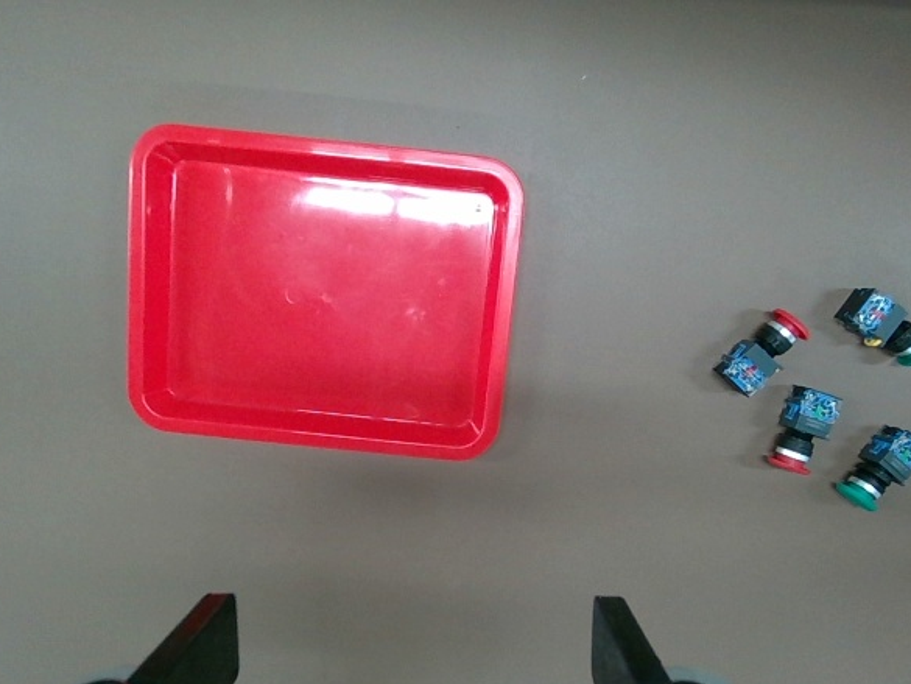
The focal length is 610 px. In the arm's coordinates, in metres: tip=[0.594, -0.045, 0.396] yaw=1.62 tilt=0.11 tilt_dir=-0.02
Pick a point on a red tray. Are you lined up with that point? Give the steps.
Red tray: at (320, 284)
Going straight down, the gripper lands at: (446, 362)
Error right in the image ≈ -0.114 m
Error up in the image ≈ 0.074 m
Image right, in the arm's axes = (cos(yaw), sin(yaw)) = (cos(1.62), sin(1.62)) = (-0.049, 0.999)
Image up, in the arm's axes = (-sin(yaw), cos(yaw)) = (-0.999, -0.049)
Move = error right × image right + error up × image up = -0.114 × (-0.049, 0.999) + 0.074 × (-0.999, -0.049) = (-0.068, -0.118) m
Target = tip + move = (0.594, -0.045) + (-0.068, -0.118) = (0.526, -0.163) m
Distance to move = √((-0.068)² + (-0.118)²) = 0.136 m
Lined up (within 0.02 m)? 0.136 ≥ 0.02, so no
